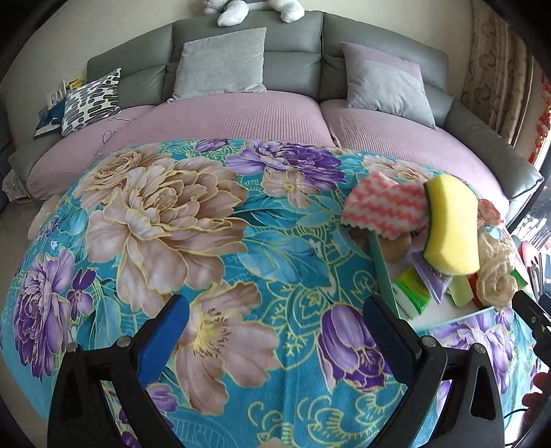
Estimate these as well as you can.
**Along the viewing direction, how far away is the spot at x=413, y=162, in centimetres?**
about 43.8 centimetres

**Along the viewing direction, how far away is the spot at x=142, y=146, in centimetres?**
about 40.4 centimetres

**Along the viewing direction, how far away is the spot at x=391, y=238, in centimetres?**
about 20.9 centimetres

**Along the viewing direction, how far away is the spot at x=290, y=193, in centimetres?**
about 29.7 centimetres

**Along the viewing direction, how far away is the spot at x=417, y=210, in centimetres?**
about 18.8 centimetres

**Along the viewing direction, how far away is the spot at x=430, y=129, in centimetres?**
about 58.0 centimetres

